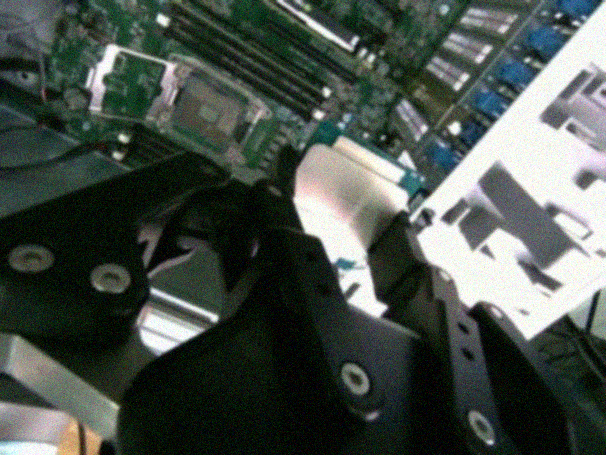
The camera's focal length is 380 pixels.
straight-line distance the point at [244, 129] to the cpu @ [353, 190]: 23.1 cm.
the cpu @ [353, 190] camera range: 15.0 cm.
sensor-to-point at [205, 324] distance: 28.2 cm.
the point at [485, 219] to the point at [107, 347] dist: 40.9 cm.
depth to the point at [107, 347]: 6.5 cm.
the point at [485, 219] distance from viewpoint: 40.2 cm.
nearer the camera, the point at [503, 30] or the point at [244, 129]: The point at [503, 30].
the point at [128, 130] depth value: 34.1 cm.
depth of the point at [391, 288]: 13.3 cm.
